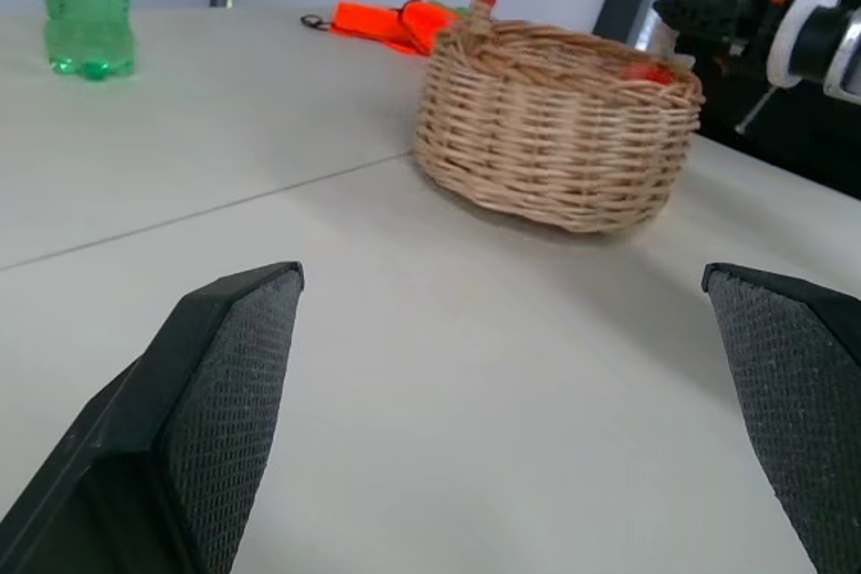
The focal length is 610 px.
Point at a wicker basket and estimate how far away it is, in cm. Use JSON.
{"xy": [536, 125], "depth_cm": 36.0}
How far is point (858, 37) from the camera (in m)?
0.343
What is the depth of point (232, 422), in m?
0.073
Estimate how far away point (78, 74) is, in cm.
45.9
